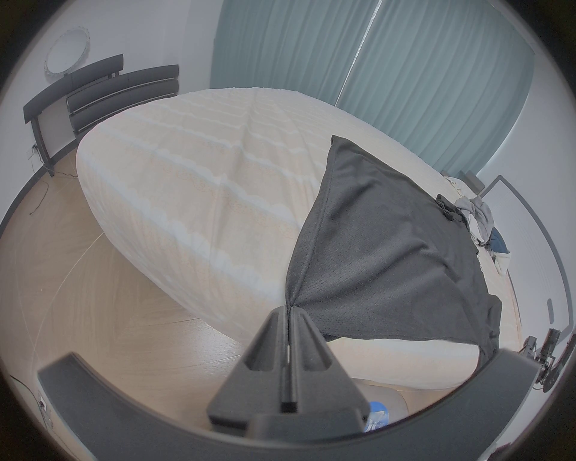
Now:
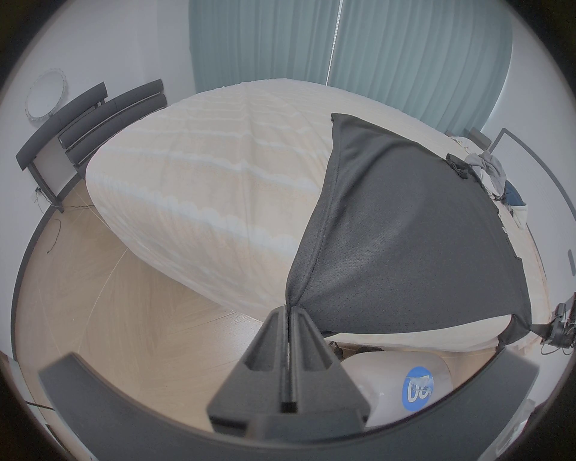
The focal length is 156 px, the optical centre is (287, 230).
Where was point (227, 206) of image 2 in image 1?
[196, 222]
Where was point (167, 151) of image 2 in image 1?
[155, 147]
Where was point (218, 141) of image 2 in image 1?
[207, 147]
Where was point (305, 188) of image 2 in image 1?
[280, 216]
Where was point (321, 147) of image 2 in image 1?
[309, 173]
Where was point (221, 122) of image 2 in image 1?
[217, 125]
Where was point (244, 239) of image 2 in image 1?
[205, 260]
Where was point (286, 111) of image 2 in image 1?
[286, 127]
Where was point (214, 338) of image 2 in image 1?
[175, 339]
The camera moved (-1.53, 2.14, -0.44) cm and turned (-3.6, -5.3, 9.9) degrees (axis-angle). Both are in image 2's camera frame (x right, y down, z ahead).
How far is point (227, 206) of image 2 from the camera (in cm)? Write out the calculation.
Match in image 1: (196, 222)
Lens distortion: too large to triangulate
Estimated depth ≈ 14.7 cm
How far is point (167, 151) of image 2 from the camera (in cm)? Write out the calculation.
Match in image 1: (155, 147)
Lens distortion: too large to triangulate
Estimated depth ≈ 19.2 cm
